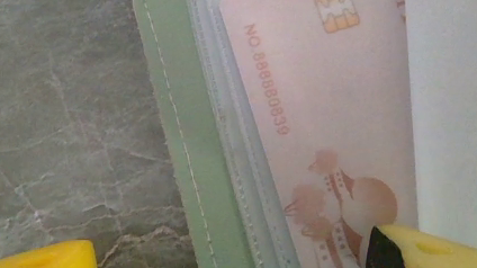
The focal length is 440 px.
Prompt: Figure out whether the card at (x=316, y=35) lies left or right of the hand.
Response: Right.

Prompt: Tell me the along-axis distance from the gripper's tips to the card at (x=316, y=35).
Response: 3.2 cm.

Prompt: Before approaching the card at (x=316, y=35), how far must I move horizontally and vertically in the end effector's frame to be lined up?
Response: Right by 2.0 cm; up by 3.7 cm.

